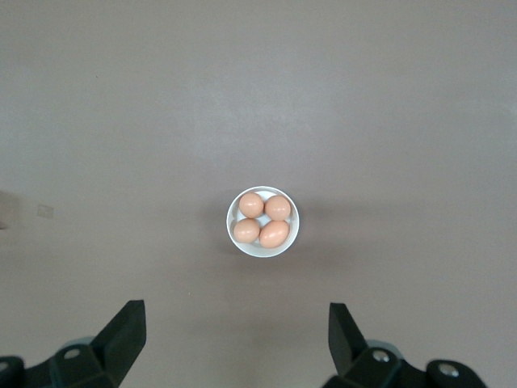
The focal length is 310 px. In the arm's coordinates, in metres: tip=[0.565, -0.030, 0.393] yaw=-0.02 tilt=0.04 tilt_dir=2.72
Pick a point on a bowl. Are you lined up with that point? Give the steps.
Bowl: at (254, 248)
Going straight down, the gripper lands at: (259, 210)
Gap right in the image ≈ -0.010 m
Gap up in the image ≈ -0.065 m
Image right, in the arm's axes = (cos(yaw), sin(yaw)) = (cos(-0.02), sin(-0.02)) = (1.000, -0.020)
Image up, in the arm's axes = (-sin(yaw), cos(yaw)) = (0.020, 1.000)
Move = gap right · image right + gap up · image up = -0.010 · (1.000, -0.020) + (-0.065) · (0.020, 1.000) = (-0.011, -0.065) m
Target = tip + move = (0.565, -0.030) + (-0.011, -0.065) = (0.554, -0.095) m
Length of the move = √((-0.011)² + (-0.065)²) = 0.066 m
Lined up (within 0.02 m)? 0.066 ≥ 0.02, so no
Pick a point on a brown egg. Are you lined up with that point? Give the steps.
Brown egg: at (273, 234)
Going straight down, the gripper lands at: (259, 210)
Gap right in the image ≈ 0.023 m
Gap up in the image ≈ -0.041 m
Image right, in the arm's axes = (cos(yaw), sin(yaw)) = (cos(-0.02), sin(-0.02)) = (1.000, -0.020)
Image up, in the arm's axes = (-sin(yaw), cos(yaw)) = (0.020, 1.000)
Move = gap right · image right + gap up · image up = 0.023 · (1.000, -0.020) + (-0.041) · (0.020, 1.000) = (0.022, -0.041) m
Target = tip + move = (0.565, -0.030) + (0.022, -0.041) = (0.587, -0.071) m
Length of the move = √(0.022² + (-0.041)²) = 0.047 m
Lined up (within 0.02 m)? 0.047 ≥ 0.02, so no
